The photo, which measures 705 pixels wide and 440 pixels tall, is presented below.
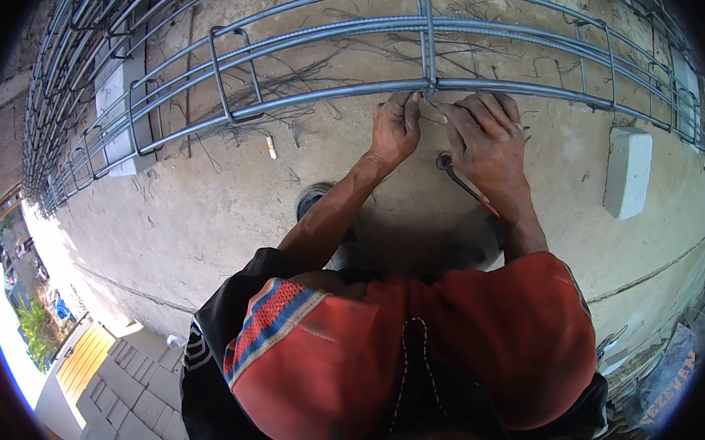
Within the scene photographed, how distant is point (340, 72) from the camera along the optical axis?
1.125ft

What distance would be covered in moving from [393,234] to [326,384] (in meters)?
0.381

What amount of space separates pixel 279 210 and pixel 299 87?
247mm

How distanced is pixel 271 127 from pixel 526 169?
47.1cm

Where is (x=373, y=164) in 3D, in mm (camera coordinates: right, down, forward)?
(27, -73, 317)

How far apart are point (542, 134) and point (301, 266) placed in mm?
468

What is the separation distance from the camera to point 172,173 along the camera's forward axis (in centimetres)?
47.6

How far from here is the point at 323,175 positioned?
434 mm

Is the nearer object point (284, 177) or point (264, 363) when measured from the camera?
point (264, 363)

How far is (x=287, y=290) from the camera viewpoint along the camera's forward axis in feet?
0.380

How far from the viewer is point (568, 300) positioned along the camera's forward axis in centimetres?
10.1

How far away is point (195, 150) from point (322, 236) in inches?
14.40

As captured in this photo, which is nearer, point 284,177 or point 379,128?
point 379,128

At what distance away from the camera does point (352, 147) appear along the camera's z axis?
1.331 ft

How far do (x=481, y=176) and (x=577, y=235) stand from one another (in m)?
0.458

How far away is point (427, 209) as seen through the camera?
1.463ft

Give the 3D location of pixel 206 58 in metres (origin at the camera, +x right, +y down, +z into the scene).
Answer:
(-0.282, -0.308, 0.333)

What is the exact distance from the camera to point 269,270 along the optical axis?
29.7 cm

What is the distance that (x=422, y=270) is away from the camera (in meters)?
0.423

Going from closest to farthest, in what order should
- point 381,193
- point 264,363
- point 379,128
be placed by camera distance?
point 264,363, point 379,128, point 381,193

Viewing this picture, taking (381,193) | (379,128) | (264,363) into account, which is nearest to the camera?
(264,363)

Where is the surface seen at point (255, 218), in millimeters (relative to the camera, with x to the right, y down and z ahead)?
(-211, -3, 505)

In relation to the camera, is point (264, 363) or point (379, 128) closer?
point (264, 363)
